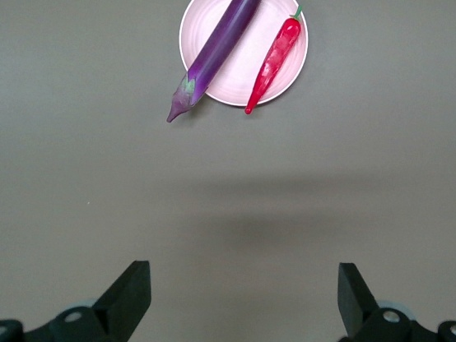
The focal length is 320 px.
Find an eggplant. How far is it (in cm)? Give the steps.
Location: (223, 42)
Opposite edges: (205, 43), (226, 57)
Apparent span = sqrt((226 - 205)**2 + (57 - 43)**2) = 25 px
Physical span ~ 3.7 cm
Depth = focal length * physical span / apparent span = 320 * 3.7 / 25 = 47.4 cm
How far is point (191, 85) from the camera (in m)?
0.46
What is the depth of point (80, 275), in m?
0.56
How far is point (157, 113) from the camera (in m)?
0.53
